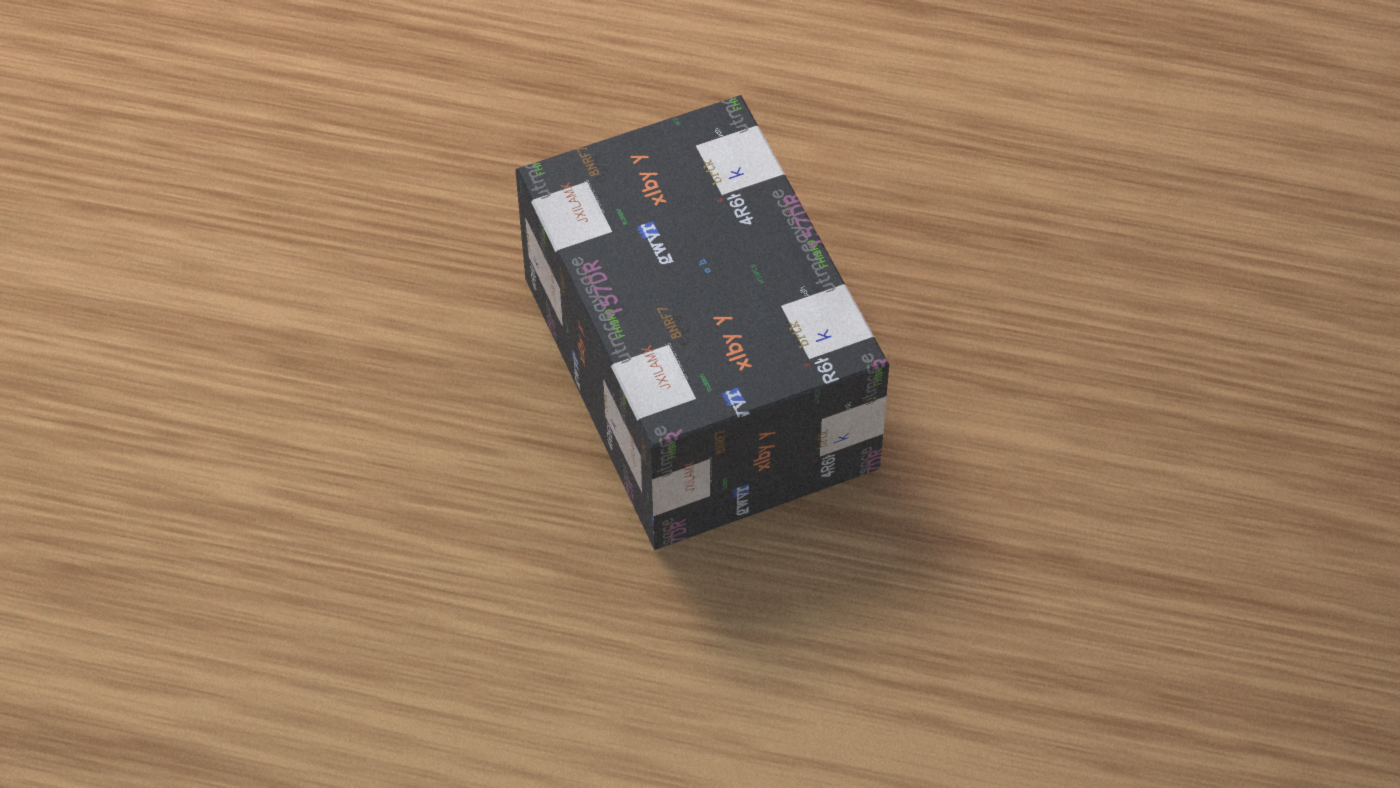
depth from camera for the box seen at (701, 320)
913 millimeters
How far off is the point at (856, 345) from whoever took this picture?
908 millimeters
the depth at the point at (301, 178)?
1023 millimeters
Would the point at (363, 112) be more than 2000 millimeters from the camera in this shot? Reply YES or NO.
NO
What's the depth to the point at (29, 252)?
1006 millimeters
